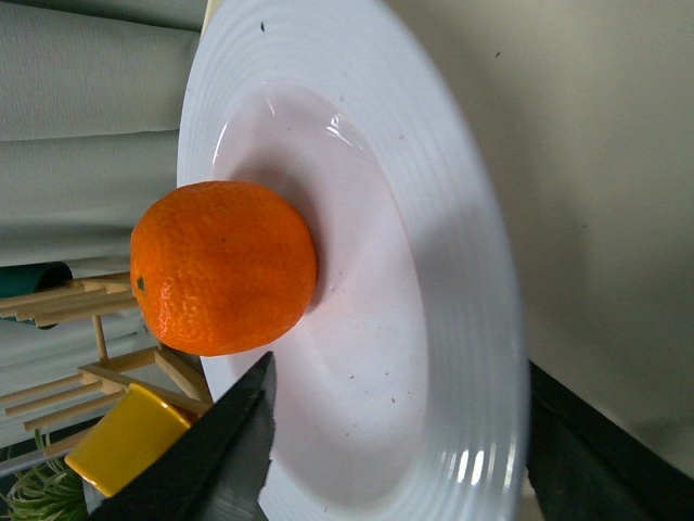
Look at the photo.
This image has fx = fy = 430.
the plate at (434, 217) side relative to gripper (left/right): right
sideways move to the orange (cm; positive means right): -5.0
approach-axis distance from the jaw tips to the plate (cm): 1.0
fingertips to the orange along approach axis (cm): 5.0
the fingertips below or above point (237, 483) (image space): above
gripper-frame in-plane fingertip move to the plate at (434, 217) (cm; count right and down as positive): (1.1, -3.2)
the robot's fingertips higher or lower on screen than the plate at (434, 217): lower
